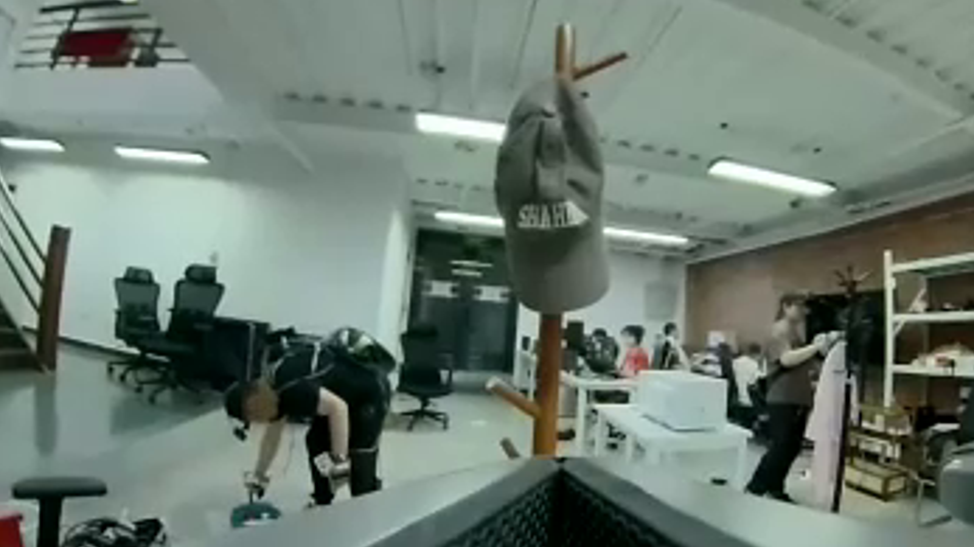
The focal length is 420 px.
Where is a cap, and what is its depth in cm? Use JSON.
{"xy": [554, 197], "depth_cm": 44.2}
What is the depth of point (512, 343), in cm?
508.3
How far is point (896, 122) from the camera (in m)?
2.572
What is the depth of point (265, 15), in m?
2.030
